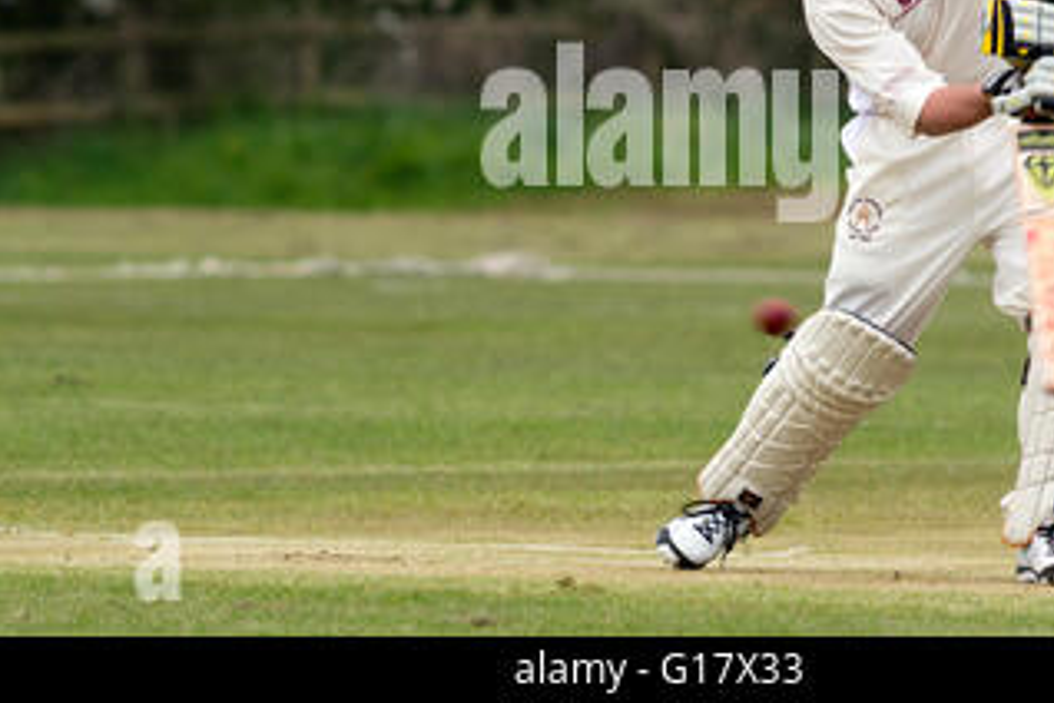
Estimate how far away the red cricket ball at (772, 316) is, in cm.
1949.2
